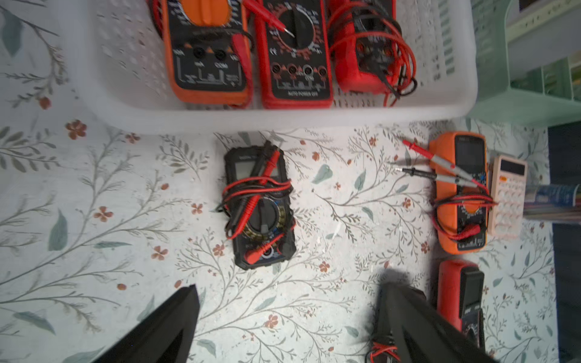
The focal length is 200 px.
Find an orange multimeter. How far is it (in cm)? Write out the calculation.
Pixel: (208, 66)
Endpoints: (165, 54), (249, 50)
Apparent span = √((249 − 165)² + (54 − 50)²) = 84 px
Real span ≈ 7.5 cm
Distance = focal length × real span / apparent span = 200 × 7.5 / 84 = 17.9 cm
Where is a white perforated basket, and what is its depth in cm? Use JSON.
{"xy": [112, 42], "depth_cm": 20.6}
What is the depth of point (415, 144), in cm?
30.3
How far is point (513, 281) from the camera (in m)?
0.39
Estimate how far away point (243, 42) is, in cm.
19.4
